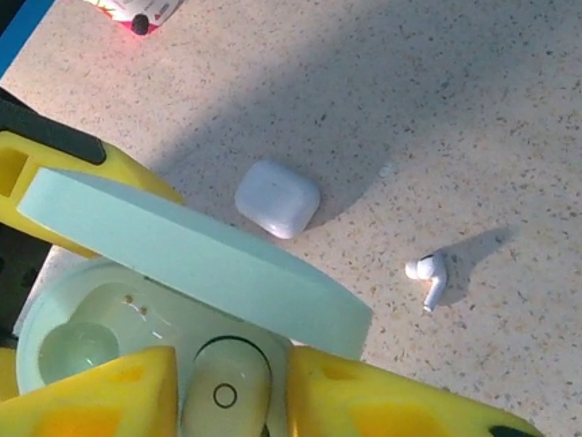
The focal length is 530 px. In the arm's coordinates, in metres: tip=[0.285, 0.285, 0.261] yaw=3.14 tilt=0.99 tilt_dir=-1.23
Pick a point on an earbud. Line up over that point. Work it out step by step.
Earbud: pixel (224, 398)
Spot straight below the gripper: (230, 372)
Gap right in the picture: about 0.000 m
Gap up in the picture: about -0.005 m
Picture right, in the arm's axes = (cos(yaw), sin(yaw)) = (cos(3.14), sin(3.14)) = (-1.000, 0.002)
Picture up, in the arm's axes = (-sin(yaw), cos(yaw)) = (-0.002, -1.000)
Move = gap right * picture right + gap up * picture up = 0.000 * (-1.000, 0.002) + (-0.005) * (-0.002, -1.000) = (0.000, 0.005) m
New position = tip + move = (0.285, 0.285) + (0.000, 0.005) = (0.285, 0.290) m
Length of the move = sqrt(0.000^2 + 0.005^2) = 0.005 m
Lined up to begin with (within 0.02 m)? 0.005 < 0.02, so yes
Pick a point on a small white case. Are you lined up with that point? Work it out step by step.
Small white case: pixel (276, 198)
Spot straight below the gripper: (230, 372)
Gap right in the picture: about -0.078 m (measured in the arm's xy plane; from this camera angle, the point appears right of the landing spot)
Gap up in the picture: about 0.132 m
Picture right, in the arm's axes = (cos(yaw), sin(yaw)) = (cos(3.14), sin(3.14)) = (-1.000, 0.002)
Picture up, in the arm's axes = (-sin(yaw), cos(yaw)) = (-0.002, -1.000)
Move = gap right * picture right + gap up * picture up = -0.078 * (-1.000, 0.002) + 0.132 * (-0.002, -1.000) = (0.078, -0.132) m
New position = tip + move = (0.285, 0.285) + (0.078, -0.132) = (0.363, 0.153) m
Length of the move = sqrt(0.078^2 + (-0.132)^2) = 0.153 m
Lined up (within 0.02 m)? 0.153 >= 0.02, so no
